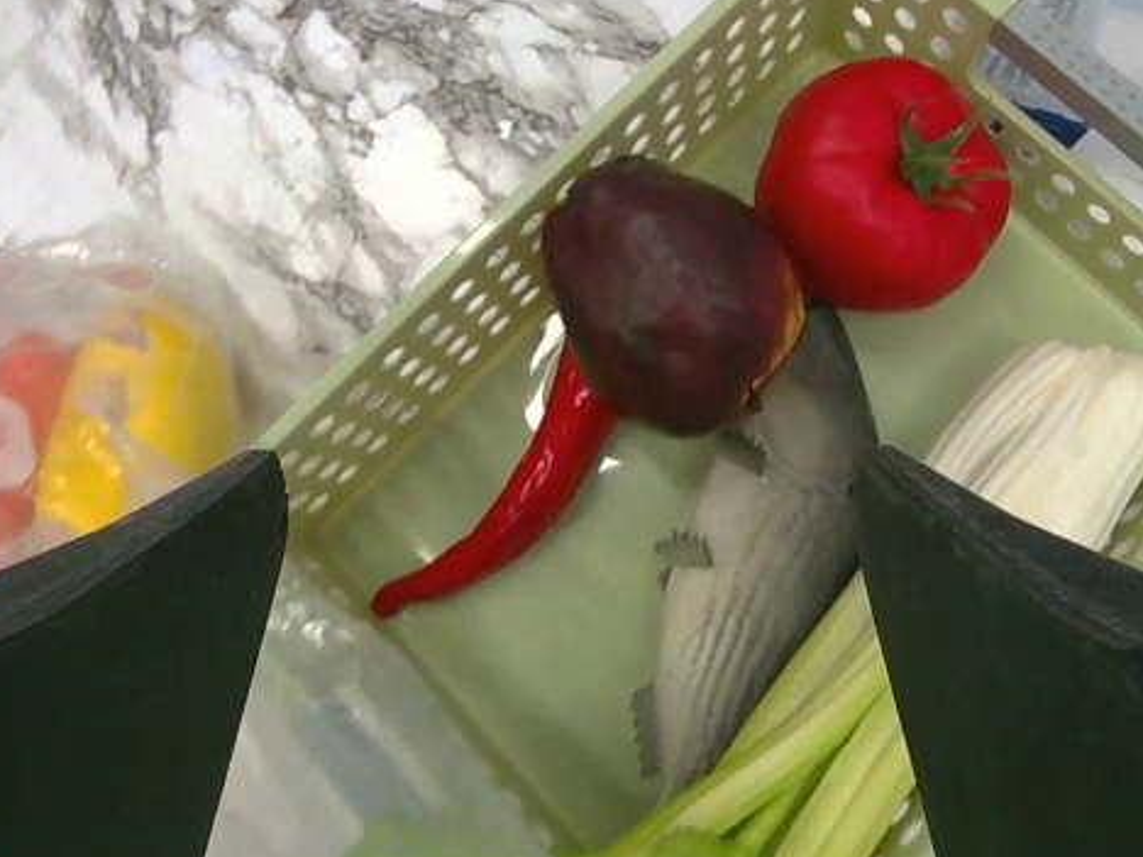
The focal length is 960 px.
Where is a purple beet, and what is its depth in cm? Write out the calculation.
Pixel: (672, 296)
Edges: (556, 202), (765, 379)
Size in the image = √((765 - 556)² + (379 - 202)²) = 274 px
Actual size ≈ 7.9 cm
Distance = focal length × actual size / size in the image = 960 × 7.9 / 274 = 27.7 cm
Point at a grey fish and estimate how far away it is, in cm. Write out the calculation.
Pixel: (758, 560)
Edges: (644, 755), (861, 373)
Size in the image = √((861 - 644)² + (755 - 373)²) = 439 px
Actual size ≈ 14.0 cm
Distance = focal length × actual size / size in the image = 960 × 14.0 / 439 = 30.6 cm
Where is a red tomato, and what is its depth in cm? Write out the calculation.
Pixel: (885, 189)
Edges: (818, 77), (949, 294)
Size in the image = √((949 - 818)² + (294 - 77)²) = 253 px
Actual size ≈ 7.9 cm
Distance = focal length × actual size / size in the image = 960 × 7.9 / 253 = 30.0 cm
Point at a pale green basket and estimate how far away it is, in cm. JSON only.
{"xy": [440, 365], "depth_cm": 32.4}
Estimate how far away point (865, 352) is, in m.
0.346
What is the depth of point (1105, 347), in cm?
30.0
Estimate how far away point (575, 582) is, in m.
0.341
